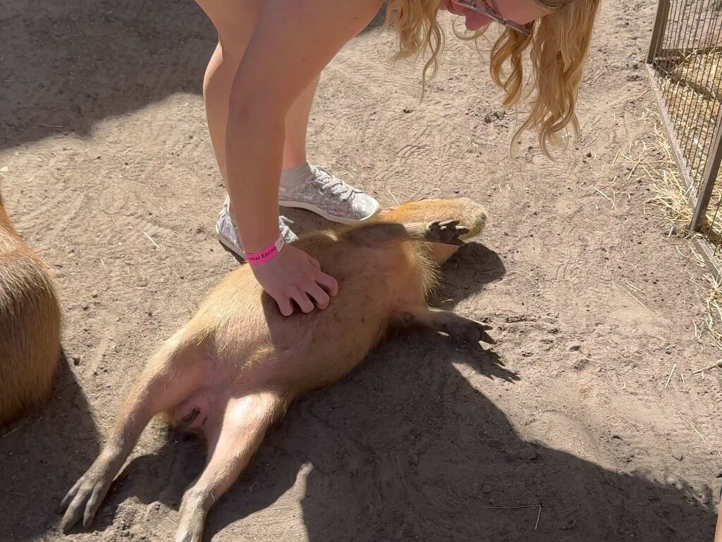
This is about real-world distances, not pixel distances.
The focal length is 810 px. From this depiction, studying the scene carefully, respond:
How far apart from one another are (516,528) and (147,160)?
242cm

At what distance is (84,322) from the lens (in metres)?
3.03

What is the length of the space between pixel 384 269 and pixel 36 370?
120 centimetres

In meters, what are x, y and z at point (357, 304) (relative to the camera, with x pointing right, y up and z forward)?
(-0.01, -0.11, 2.78)

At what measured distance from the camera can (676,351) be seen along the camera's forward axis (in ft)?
9.41

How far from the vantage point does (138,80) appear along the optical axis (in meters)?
4.26

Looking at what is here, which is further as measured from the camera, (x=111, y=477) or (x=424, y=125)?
(x=424, y=125)

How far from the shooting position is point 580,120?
13.1 feet

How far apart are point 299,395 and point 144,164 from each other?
161 cm

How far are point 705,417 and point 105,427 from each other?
6.40 ft

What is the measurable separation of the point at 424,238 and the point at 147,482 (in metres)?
1.25

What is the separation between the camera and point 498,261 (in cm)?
329

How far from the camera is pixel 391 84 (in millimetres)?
4293

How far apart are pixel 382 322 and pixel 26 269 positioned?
3.91 feet

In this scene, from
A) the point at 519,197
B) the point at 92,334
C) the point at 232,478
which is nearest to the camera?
the point at 232,478

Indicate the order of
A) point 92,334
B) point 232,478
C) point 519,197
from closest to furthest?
point 232,478
point 92,334
point 519,197

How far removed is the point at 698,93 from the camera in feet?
13.1

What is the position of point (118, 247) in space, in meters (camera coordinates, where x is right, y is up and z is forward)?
(-1.00, 0.10, 3.35)

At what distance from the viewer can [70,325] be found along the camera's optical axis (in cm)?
301

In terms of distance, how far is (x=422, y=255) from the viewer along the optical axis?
3084 mm

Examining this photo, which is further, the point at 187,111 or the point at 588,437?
the point at 187,111

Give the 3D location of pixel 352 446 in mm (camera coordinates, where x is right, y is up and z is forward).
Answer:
(-28, -551, 2557)
